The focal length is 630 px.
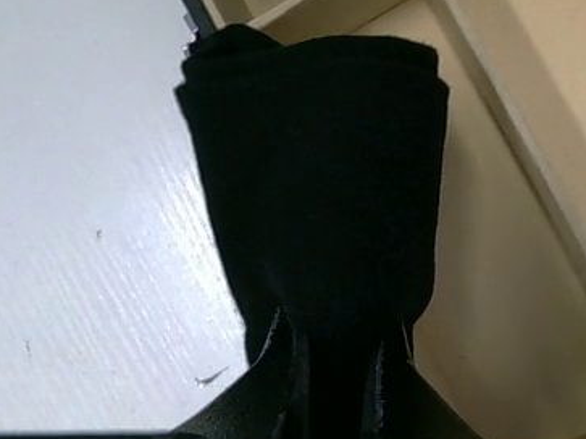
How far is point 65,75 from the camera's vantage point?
0.843ft

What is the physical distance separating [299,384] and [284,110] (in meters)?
0.063

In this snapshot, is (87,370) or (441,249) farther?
(87,370)

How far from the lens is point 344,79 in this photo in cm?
13.3

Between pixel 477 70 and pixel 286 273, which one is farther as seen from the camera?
pixel 477 70

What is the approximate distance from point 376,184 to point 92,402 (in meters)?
0.177

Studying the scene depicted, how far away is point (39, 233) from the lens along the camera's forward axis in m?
0.263

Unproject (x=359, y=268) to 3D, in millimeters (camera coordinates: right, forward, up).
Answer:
(14, 129, -10)

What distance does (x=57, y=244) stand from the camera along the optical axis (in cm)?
26.1

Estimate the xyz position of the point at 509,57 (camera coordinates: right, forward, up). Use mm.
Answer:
(72, 206, 54)

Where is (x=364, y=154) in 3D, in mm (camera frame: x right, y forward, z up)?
(15, 133, 14)

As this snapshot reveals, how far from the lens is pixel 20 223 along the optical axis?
26.5 cm

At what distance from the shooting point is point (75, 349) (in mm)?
260

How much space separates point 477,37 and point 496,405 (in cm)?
12.3

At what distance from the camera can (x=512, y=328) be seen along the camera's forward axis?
0.207 meters

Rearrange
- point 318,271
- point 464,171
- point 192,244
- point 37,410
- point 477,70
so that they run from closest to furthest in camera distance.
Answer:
point 318,271, point 477,70, point 464,171, point 192,244, point 37,410

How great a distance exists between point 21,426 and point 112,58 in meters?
0.152

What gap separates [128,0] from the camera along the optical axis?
0.248 metres

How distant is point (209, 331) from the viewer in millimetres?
243

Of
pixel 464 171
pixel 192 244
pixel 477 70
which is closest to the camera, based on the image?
pixel 477 70

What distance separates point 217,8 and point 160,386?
0.142m

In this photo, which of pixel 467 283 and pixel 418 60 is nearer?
pixel 418 60

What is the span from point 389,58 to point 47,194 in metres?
0.172
